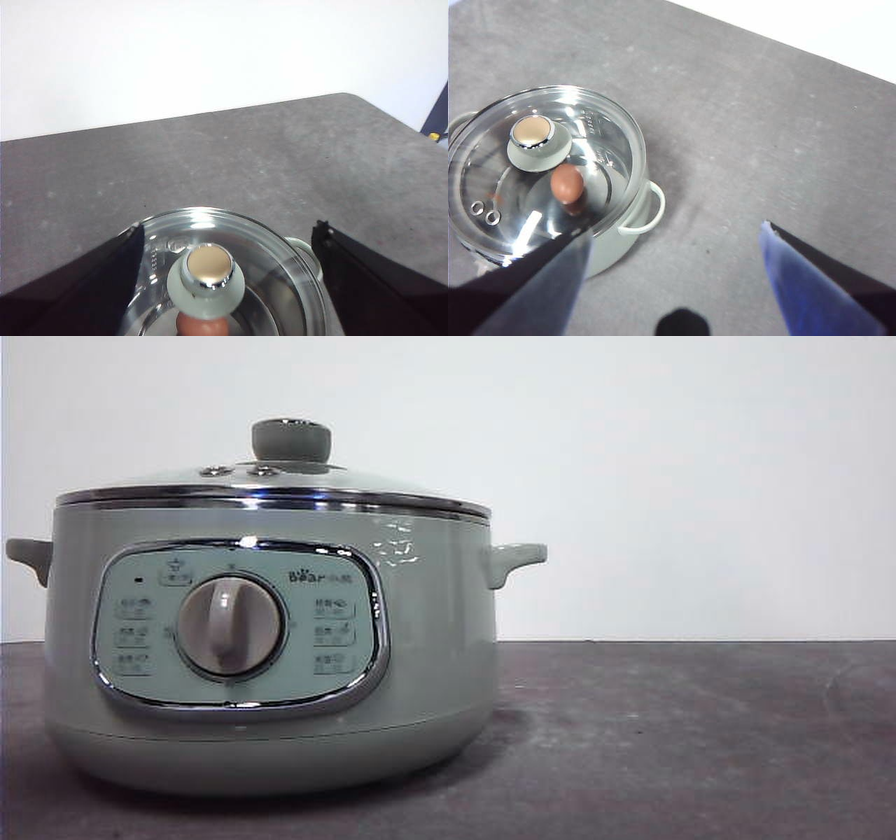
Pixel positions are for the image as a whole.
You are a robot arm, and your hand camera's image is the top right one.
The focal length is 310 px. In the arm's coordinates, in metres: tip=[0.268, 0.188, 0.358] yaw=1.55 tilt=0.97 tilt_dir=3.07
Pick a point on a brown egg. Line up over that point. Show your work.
Brown egg: pixel (566, 183)
Spot straight below the gripper: (652, 332)
Error right in the picture ≈ -0.126 m
Error up in the picture ≈ 0.164 m
Picture right, in the arm's axes = (cos(yaw), sin(yaw)) = (cos(1.55), sin(1.55)) = (0.021, 1.000)
Picture up, in the arm's axes = (-sin(yaw), cos(yaw)) = (-1.000, 0.021)
Move = error right × picture right + error up × picture up = -0.126 × (0.021, 1.000) + 0.164 × (-1.000, 0.021) = (-0.167, -0.123) m
Goal = tip + move = (0.268, 0.188) + (-0.167, -0.123) = (0.101, 0.065) m
Distance to move = √((-0.167)² + (-0.123)²) = 0.207 m
Lined up before moving (within 0.02 m)? 0.207 ≥ 0.02, so no
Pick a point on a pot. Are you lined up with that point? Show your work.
Pot: pixel (615, 247)
Spot straight below the gripper: (652, 332)
Error right in the picture ≈ -0.053 m
Error up in the picture ≈ 0.084 m
Picture right, in the arm's axes = (cos(yaw), sin(yaw)) = (cos(1.55), sin(1.55)) = (0.021, 1.000)
Picture up, in the arm's axes = (-sin(yaw), cos(yaw)) = (-1.000, 0.021)
Move = error right × picture right + error up × picture up = -0.053 × (0.021, 1.000) + 0.084 × (-1.000, 0.021) = (-0.085, -0.051) m
Goal = tip + move = (0.268, 0.188) + (-0.085, -0.051) = (0.183, 0.137) m
Distance to move = √((-0.085)² + (-0.051)²) = 0.099 m
Lined up (within 0.02 m)? 0.099 ≥ 0.02, so no
